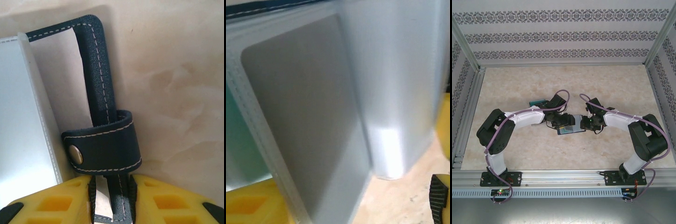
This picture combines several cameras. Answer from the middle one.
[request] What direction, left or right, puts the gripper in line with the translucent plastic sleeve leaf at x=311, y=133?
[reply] Left
